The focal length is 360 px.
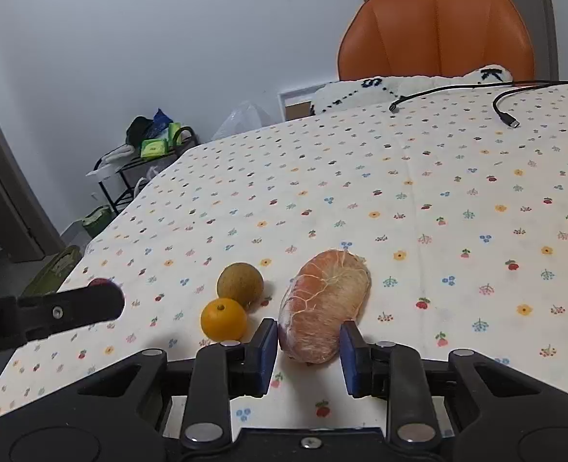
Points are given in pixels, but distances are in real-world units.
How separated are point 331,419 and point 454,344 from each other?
65 millimetres

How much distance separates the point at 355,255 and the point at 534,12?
173.6cm

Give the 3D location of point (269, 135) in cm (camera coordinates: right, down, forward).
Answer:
(-1.9, -12.5, 46.7)

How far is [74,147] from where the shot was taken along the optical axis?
2095mm

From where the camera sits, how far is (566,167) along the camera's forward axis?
21.8 centimetres

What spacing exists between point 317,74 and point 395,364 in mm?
1682

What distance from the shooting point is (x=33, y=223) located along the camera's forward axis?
7.452 ft

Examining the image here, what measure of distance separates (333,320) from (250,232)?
131 millimetres

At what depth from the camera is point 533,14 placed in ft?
3.694

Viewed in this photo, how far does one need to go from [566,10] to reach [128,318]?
5.817 feet

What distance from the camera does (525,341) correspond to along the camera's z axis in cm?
13.1

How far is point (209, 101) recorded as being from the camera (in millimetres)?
1761

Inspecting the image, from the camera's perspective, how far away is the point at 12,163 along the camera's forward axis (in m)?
2.010

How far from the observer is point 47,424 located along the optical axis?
0.165 ft

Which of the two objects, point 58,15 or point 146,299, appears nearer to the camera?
point 146,299

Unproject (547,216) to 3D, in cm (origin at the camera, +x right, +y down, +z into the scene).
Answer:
(16.6, -1.0, 18.6)

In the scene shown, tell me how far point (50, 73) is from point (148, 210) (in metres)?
2.177

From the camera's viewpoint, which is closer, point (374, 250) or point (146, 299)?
point (374, 250)

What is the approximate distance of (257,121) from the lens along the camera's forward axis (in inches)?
60.94

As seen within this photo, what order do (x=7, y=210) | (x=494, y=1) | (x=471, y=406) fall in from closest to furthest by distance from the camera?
(x=471, y=406)
(x=494, y=1)
(x=7, y=210)

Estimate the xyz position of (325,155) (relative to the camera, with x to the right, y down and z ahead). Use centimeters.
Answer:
(4.1, -7.6, 35.9)

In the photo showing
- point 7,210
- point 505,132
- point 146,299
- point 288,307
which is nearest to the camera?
point 288,307
